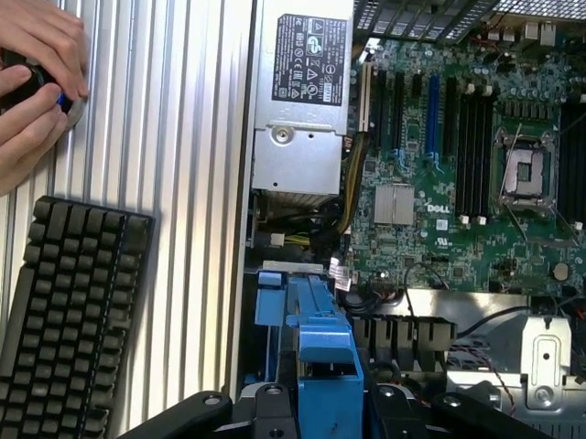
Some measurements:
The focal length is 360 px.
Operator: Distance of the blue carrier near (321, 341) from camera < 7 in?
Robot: yes
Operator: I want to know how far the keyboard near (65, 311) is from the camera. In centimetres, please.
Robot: 37.0 cm
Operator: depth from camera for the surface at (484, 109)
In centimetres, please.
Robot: 41.1 cm
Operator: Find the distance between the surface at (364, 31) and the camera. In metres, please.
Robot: 0.402 m
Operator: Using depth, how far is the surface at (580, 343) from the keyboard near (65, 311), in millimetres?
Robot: 571 mm
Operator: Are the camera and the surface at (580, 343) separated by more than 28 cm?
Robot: yes
